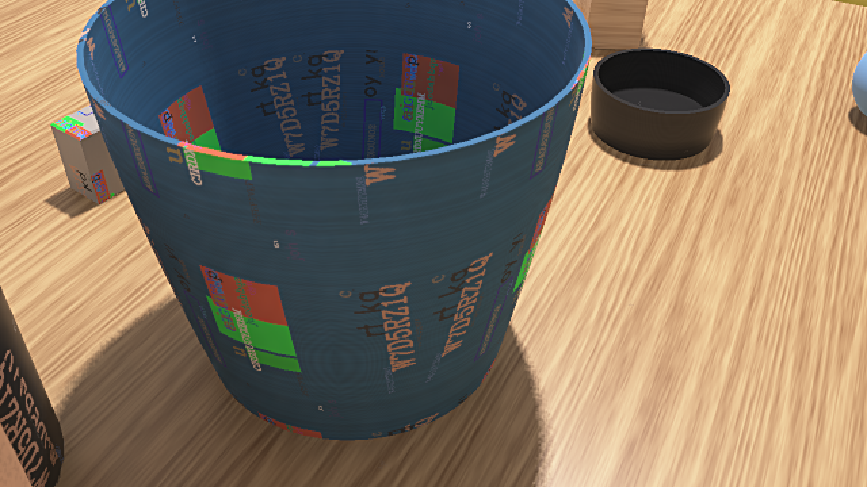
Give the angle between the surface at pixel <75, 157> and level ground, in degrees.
approximately 90 degrees
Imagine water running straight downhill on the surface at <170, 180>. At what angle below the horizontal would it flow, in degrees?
approximately 86 degrees
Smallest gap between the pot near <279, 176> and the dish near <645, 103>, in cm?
approximately 9.9 cm
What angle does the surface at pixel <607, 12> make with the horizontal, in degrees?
approximately 90 degrees
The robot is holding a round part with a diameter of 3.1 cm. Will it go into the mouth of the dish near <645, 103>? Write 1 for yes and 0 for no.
1
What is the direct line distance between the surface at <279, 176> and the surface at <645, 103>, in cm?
approximately 27.0 cm
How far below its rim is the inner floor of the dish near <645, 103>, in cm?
approximately 1.9 cm
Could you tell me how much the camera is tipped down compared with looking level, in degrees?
approximately 40 degrees
